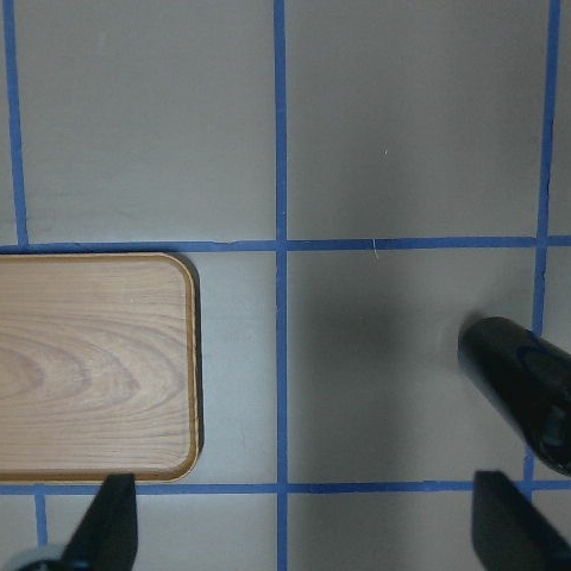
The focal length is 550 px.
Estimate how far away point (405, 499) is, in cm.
54.9
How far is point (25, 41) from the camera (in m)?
0.496
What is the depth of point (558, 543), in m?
0.113
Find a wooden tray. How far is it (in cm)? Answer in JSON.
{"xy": [29, 368], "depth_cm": 53.3}
